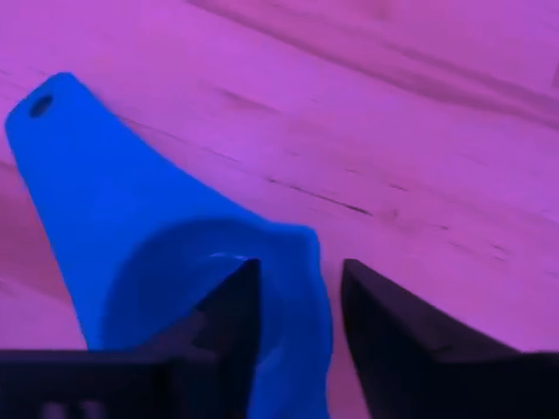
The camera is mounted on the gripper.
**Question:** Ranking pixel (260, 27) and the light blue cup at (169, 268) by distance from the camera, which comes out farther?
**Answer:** Pixel (260, 27)

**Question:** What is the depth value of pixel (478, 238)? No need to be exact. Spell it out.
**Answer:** Thirteen centimetres

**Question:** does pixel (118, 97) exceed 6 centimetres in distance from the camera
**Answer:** Yep

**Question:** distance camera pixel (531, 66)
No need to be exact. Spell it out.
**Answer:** Fourteen centimetres

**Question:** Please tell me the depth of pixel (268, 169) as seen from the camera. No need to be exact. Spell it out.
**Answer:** Thirteen centimetres

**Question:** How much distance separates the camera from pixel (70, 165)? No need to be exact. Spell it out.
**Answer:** Eleven centimetres

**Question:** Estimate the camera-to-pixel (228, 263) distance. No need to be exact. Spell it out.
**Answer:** Eleven centimetres

